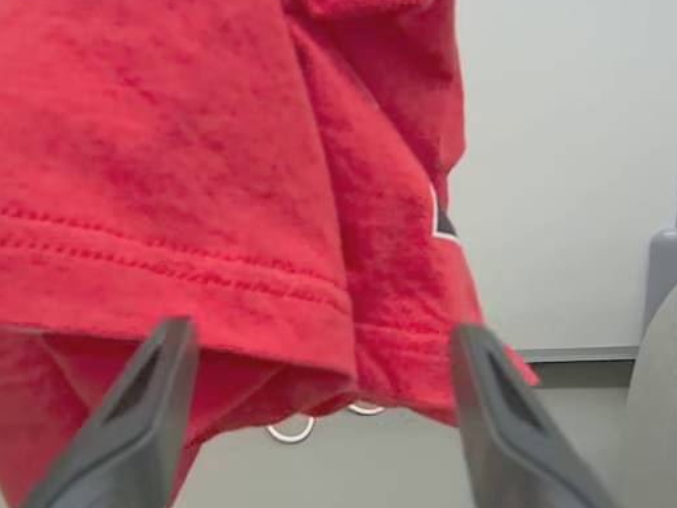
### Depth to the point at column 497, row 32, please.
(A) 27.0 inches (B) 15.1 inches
(A)

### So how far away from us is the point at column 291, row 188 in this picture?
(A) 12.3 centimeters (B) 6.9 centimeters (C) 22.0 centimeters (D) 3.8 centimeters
(A)

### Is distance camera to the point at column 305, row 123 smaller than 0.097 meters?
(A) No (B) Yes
(A)

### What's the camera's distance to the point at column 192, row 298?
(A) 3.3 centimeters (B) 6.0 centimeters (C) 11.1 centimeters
(C)

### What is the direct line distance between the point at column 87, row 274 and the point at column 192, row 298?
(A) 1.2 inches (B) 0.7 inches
(B)

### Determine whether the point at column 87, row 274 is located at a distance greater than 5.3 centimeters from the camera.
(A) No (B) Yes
(B)

